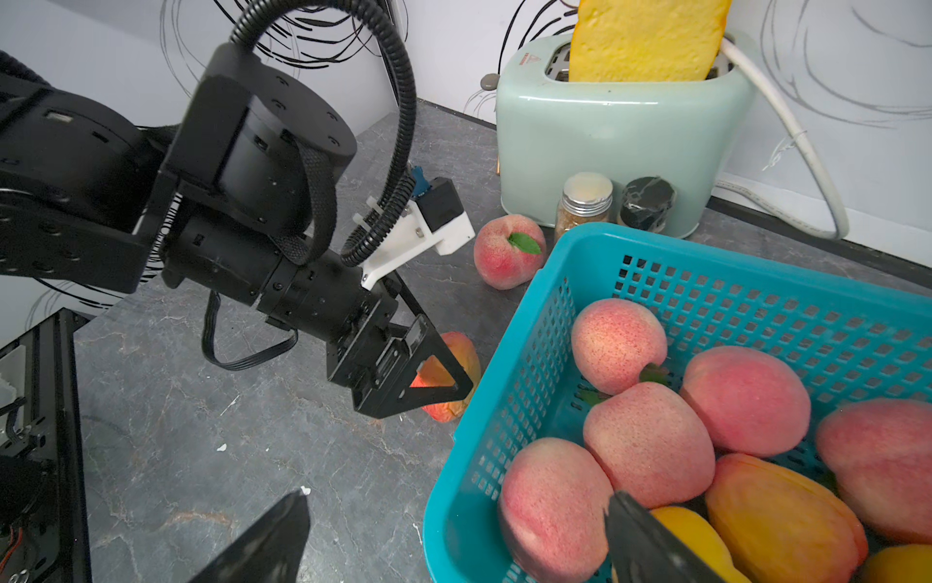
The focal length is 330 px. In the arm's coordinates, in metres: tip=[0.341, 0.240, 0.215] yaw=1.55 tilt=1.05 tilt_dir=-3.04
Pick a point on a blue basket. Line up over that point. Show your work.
Blue basket: at (530, 353)
Spot straight below the gripper: (502, 499)
Offset right in the picture ≈ 0.027 m
Offset up in the picture ≈ 0.087 m
Picture right, in the arm's axes = (cos(yaw), sin(yaw)) = (cos(1.55), sin(1.55)) = (0.021, 1.000)
Picture up, in the arm's axes = (-sin(yaw), cos(yaw)) = (-1.000, 0.021)
Move = offset right × picture right + offset up × picture up = 0.027 × (0.021, 1.000) + 0.087 × (-1.000, 0.021) = (-0.086, 0.029) m
New position = tip + move = (0.341, 0.240) + (-0.086, 0.029) = (0.255, 0.269) m
Length of the move = √((-0.086)² + 0.029²) = 0.091 m
Lined up before moving (within 0.02 m)? 0.091 ≥ 0.02, so no
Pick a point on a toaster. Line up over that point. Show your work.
Toaster: at (620, 137)
Spot straight below the gripper: (502, 499)
Offset right in the picture ≈ 0.127 m
Offset up in the picture ≈ 0.259 m
Picture right, in the arm's axes = (cos(yaw), sin(yaw)) = (cos(1.55), sin(1.55)) = (0.021, 1.000)
Picture up, in the arm's axes = (-sin(yaw), cos(yaw)) = (-1.000, 0.021)
Move = offset right × picture right + offset up × picture up = 0.127 × (0.021, 1.000) + 0.259 × (-1.000, 0.021) = (-0.256, 0.132) m
New position = tip + move = (0.341, 0.240) + (-0.256, 0.132) = (0.085, 0.372) m
Length of the move = √((-0.256)² + 0.132²) = 0.288 m
Lined up before moving (within 0.02 m)? 0.288 ≥ 0.02, so no
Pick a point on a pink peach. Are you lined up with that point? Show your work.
Pink peach: at (509, 256)
Spot straight below the gripper: (502, 499)
Offset right in the picture ≈ 0.019 m
Offset up in the picture ≈ 0.199 m
Picture right, in the arm's axes = (cos(yaw), sin(yaw)) = (cos(1.55), sin(1.55)) = (0.021, 1.000)
Picture up, in the arm's axes = (-sin(yaw), cos(yaw)) = (-1.000, 0.021)
Move = offset right × picture right + offset up × picture up = 0.019 × (0.021, 1.000) + 0.199 × (-1.000, 0.021) = (-0.199, 0.023) m
New position = tip + move = (0.341, 0.240) + (-0.199, 0.023) = (0.142, 0.263) m
Length of the move = √((-0.199)² + 0.023²) = 0.200 m
Lined up (within 0.02 m)? 0.200 ≥ 0.02, so no
